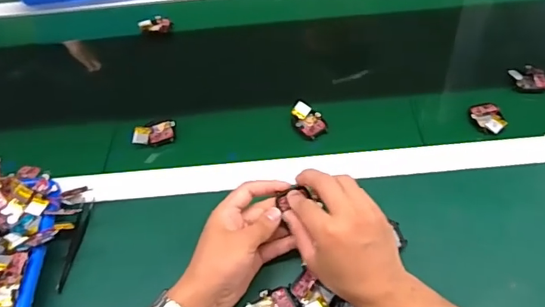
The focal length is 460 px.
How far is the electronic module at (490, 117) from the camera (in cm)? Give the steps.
Edge pixels: (470, 119), (505, 119)
Physical span: about 4.5 cm
Span in the image = 505 - 470 = 35 px
Distance from the camera = focal length * physical span / span in the image = 460 * 4.5 / 35 = 59.1 cm
